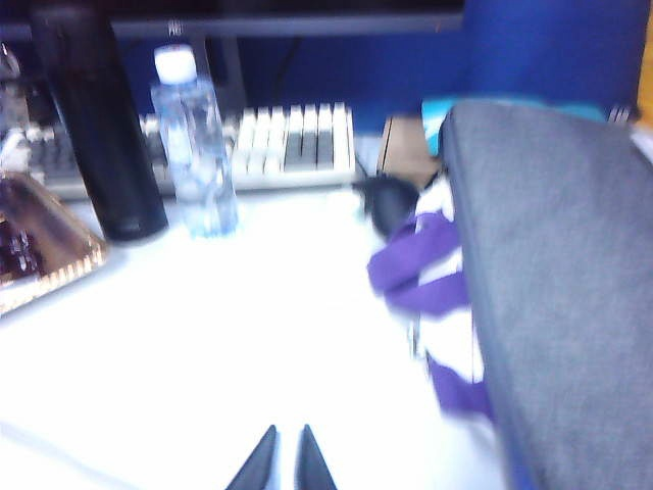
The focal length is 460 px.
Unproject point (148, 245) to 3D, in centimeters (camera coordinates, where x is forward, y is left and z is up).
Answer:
(47.2, 18.6, -0.2)

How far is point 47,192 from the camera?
1.629ft

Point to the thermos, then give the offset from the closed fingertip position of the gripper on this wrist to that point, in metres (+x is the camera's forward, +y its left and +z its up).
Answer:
[103, 123], offset (0.317, 0.193, 0.144)

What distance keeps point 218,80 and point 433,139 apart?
295 mm

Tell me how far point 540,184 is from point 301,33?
12.27 inches

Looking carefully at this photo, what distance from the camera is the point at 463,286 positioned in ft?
1.097

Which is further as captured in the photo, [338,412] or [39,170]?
[39,170]

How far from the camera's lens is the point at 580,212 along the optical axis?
0.337 m

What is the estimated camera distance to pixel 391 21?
1.636 feet

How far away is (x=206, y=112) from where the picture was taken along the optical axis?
41.3 centimetres

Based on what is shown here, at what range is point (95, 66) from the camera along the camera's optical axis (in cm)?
39.5

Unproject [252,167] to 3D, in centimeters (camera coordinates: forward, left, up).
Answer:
(53.0, 9.1, 8.6)

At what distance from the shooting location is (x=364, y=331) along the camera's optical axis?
0.359 metres

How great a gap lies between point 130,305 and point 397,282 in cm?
22.7

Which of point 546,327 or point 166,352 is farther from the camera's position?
point 166,352

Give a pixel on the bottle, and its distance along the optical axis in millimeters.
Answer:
(195, 153), 419 millimeters

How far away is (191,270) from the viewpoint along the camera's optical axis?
0.435m

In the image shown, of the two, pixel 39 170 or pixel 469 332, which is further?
pixel 39 170

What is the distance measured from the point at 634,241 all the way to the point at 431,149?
10.87 inches
